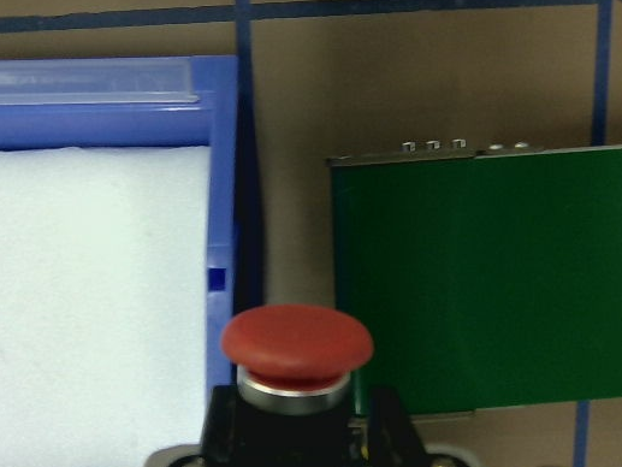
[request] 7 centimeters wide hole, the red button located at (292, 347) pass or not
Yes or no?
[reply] yes
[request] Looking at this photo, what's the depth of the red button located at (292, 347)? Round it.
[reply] 15 centimeters
